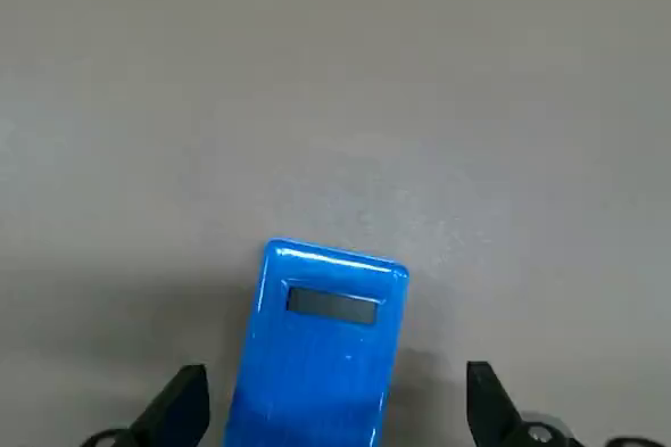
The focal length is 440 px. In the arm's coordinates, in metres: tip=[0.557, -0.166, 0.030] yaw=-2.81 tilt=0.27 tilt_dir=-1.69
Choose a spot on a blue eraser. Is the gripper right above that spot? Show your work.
Blue eraser: pixel (324, 358)
Spot straight below the gripper: (341, 366)
Error right in the picture ~ -0.006 m
Error up in the picture ~ 0.004 m
Picture right, in the arm's axes = (cos(yaw), sin(yaw)) = (cos(-2.81), sin(-2.81)) = (-0.946, -0.326)
Picture up, in the arm's axes = (-sin(yaw), cos(yaw)) = (0.326, -0.946)
Move = error right * picture right + error up * picture up = -0.006 * (-0.946, -0.326) + 0.004 * (0.326, -0.946) = (0.007, -0.002) m
Goal = tip + move = (0.557, -0.166) + (0.007, -0.002) = (0.564, -0.168) m
Distance to move = sqrt(0.007**2 + (-0.002)**2) = 0.007 m
Lined up (within 0.02 m)? 0.007 < 0.02, so yes
